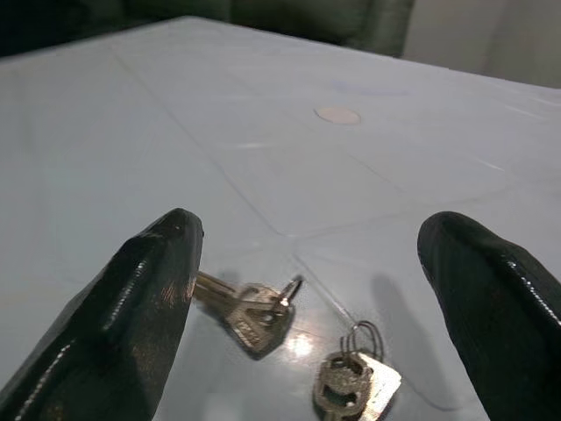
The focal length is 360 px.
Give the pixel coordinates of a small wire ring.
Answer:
[351,339]

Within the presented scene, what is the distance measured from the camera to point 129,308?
0.06 meters

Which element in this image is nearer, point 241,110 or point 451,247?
point 451,247

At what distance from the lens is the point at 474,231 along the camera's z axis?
8.3 cm

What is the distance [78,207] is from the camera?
0.21m

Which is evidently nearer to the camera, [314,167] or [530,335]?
[530,335]

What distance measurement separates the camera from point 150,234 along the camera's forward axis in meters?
0.08

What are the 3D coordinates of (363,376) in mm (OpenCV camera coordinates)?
(32, 66, 139)

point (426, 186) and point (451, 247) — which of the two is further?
point (426, 186)

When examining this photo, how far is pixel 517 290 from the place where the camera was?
0.07 meters

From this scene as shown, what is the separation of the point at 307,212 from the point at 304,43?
1.859 ft

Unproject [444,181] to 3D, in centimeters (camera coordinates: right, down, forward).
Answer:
(13.1, -2.0, 28.6)

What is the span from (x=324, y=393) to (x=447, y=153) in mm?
270

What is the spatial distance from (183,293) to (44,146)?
0.24 meters

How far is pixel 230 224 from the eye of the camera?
21.3cm

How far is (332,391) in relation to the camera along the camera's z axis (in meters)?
0.13

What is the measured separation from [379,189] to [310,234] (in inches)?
3.21

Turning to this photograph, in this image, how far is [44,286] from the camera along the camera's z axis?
0.16 metres
